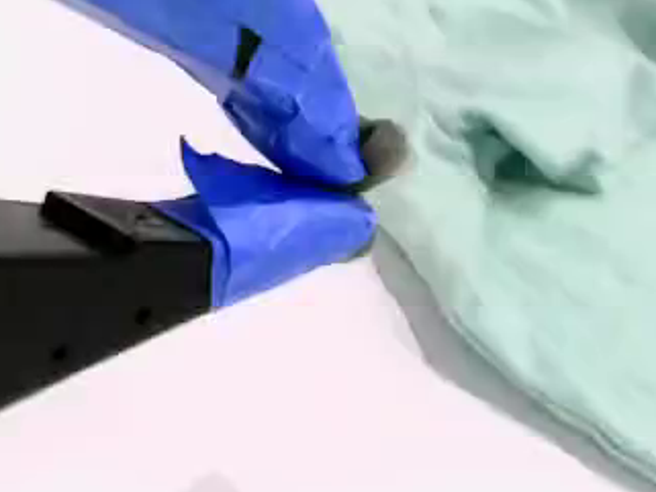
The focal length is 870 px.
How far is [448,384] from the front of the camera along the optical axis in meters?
0.158

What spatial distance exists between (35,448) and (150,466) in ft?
0.059

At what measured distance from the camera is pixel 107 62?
243mm

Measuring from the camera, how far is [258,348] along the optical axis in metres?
0.166

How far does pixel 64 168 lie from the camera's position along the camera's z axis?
0.207 m

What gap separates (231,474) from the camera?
14.4 cm

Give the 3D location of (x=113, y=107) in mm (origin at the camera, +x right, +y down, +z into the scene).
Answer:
(-52, -38, 227)

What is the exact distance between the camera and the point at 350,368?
0.161 meters

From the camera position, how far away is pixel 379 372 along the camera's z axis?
16.0 cm

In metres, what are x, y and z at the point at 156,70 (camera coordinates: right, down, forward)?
(-0.044, -0.051, 0.241)

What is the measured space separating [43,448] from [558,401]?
0.084 m

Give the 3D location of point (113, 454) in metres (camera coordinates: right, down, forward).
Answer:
(-0.033, 0.036, 0.147)

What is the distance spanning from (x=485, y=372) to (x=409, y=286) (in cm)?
2.8

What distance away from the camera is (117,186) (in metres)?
0.202

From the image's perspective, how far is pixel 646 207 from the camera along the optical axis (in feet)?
0.634
